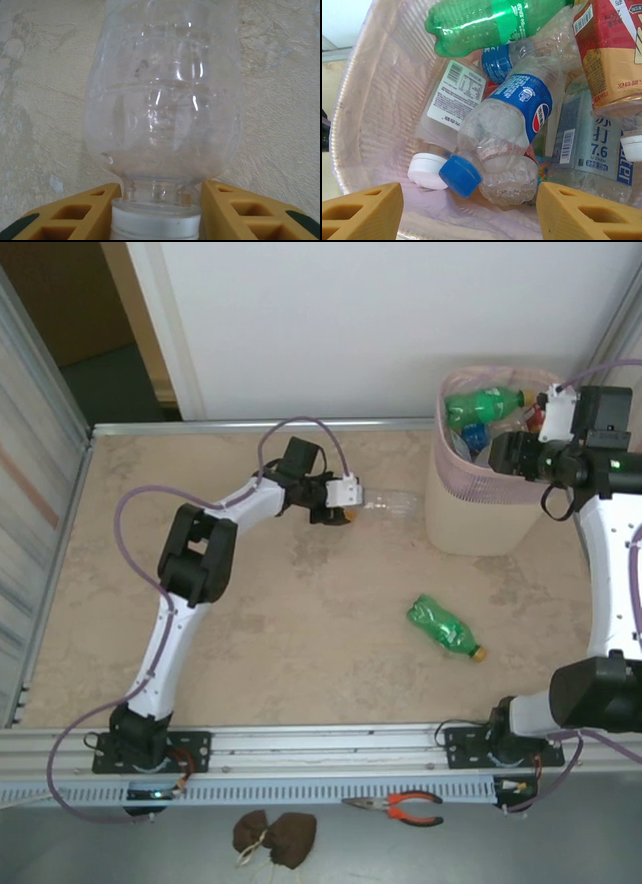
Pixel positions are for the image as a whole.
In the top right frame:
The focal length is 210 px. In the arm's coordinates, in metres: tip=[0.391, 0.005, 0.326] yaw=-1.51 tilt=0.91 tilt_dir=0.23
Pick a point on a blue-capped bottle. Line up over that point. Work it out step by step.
Blue-capped bottle: pixel (507, 118)
Spot straight below the gripper: (495, 201)
Gap right in the picture ≈ 0.017 m
Gap up in the picture ≈ 0.059 m
Picture right, in the arm's axes = (cos(yaw), sin(yaw)) = (cos(-1.51), sin(-1.51)) = (0.061, -0.998)
Picture up, in the arm's axes = (-sin(yaw), cos(yaw)) = (0.998, 0.061)
Move = gap right × picture right + gap up × picture up = 0.017 × (0.061, -0.998) + 0.059 × (0.998, 0.061) = (0.060, -0.013) m
Goal = tip + move = (0.391, 0.005) + (0.060, -0.013) = (0.451, -0.008) m
Distance to move = √(0.060² + (-0.013)²) = 0.061 m
Lined up before the move (within 0.02 m)? 0.061 ≥ 0.02, so no
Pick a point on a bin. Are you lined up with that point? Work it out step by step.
Bin: pixel (378, 106)
Spot straight below the gripper: (495, 201)
Gap right in the picture ≈ -0.093 m
Gap up in the picture ≈ 0.075 m
Picture right, in the arm's axes = (cos(yaw), sin(yaw)) = (cos(-1.51), sin(-1.51)) = (0.061, -0.998)
Picture up, in the arm's axes = (-sin(yaw), cos(yaw)) = (0.998, 0.061)
Move = gap right × picture right + gap up × picture up = -0.093 × (0.061, -0.998) + 0.075 × (0.998, 0.061) = (0.069, 0.097) m
Goal = tip + move = (0.391, 0.005) + (0.069, 0.097) = (0.460, 0.102) m
Distance to move = √(0.069² + 0.097²) = 0.119 m
Lined up (within 0.02 m)? 0.119 ≥ 0.02, so no
